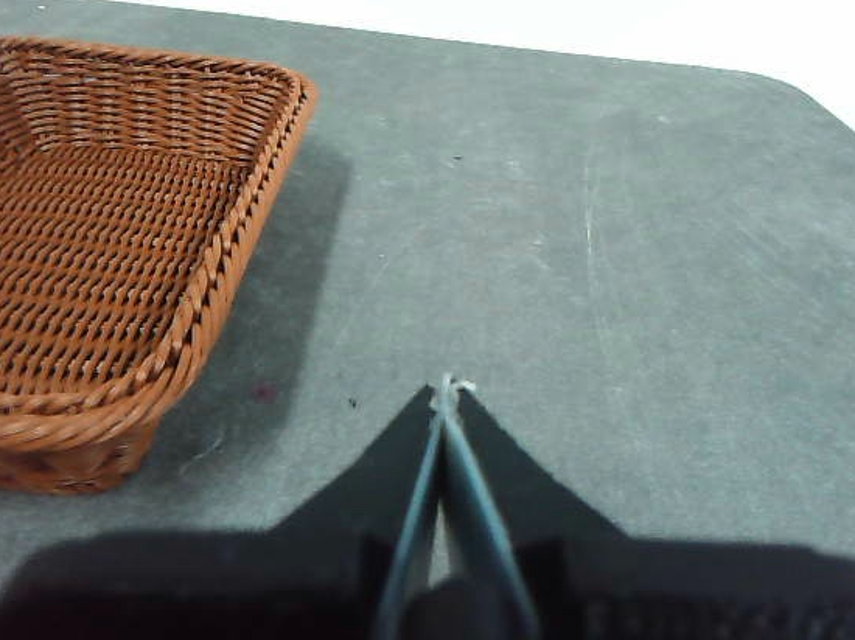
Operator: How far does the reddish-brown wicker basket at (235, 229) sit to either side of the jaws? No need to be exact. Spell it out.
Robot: Left by eight centimetres.
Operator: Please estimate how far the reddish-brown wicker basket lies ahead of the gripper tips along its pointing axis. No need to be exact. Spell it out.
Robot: Fourteen centimetres.
